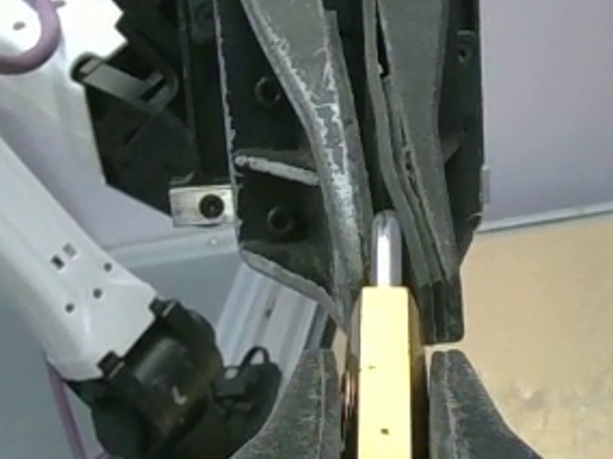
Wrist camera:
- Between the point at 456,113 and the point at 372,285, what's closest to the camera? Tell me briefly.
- The point at 372,285, it seems.
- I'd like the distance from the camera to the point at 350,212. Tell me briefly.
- Somewhere near 163 mm.
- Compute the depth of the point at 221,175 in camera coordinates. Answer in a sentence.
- It's roughly 236 mm from the lens.
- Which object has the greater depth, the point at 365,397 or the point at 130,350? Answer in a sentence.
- My answer is the point at 130,350.
